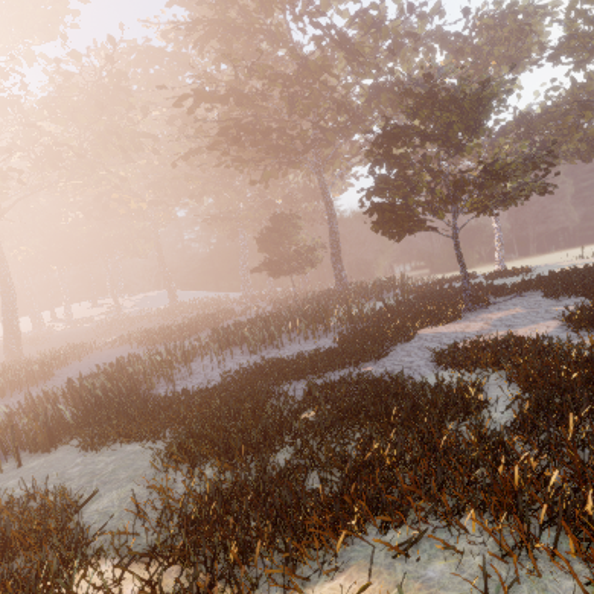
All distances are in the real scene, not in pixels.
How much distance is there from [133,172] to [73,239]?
1820 centimetres

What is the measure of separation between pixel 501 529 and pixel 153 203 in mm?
54738

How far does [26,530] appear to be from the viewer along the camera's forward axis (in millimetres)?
7098

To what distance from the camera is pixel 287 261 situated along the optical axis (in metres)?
39.0

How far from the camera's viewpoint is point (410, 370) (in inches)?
473

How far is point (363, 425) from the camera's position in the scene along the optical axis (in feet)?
27.5

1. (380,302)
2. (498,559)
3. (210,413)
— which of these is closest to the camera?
(498,559)

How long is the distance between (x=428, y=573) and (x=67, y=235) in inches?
2501

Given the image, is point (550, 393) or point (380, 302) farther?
point (380, 302)

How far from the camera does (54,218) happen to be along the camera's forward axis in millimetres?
57857

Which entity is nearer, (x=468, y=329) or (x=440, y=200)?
(x=468, y=329)

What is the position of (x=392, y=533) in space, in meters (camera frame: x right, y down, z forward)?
(1.04, 2.60, 5.45)

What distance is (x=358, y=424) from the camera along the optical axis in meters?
9.08

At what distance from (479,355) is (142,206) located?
166 feet

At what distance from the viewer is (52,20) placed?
43.4 metres

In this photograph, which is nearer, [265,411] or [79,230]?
[265,411]

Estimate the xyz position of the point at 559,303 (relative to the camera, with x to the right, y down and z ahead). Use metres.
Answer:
(8.60, 0.20, 16.04)

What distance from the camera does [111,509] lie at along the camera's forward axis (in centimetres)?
784

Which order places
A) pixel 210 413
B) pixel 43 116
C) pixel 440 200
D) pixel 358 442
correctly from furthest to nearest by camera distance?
pixel 43 116 > pixel 440 200 > pixel 210 413 > pixel 358 442

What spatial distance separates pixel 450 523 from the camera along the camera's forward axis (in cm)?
526

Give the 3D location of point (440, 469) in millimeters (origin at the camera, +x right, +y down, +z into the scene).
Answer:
(1727, 2070, 5939)

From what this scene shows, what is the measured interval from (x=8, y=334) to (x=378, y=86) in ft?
113

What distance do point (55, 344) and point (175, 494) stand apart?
49.2 meters
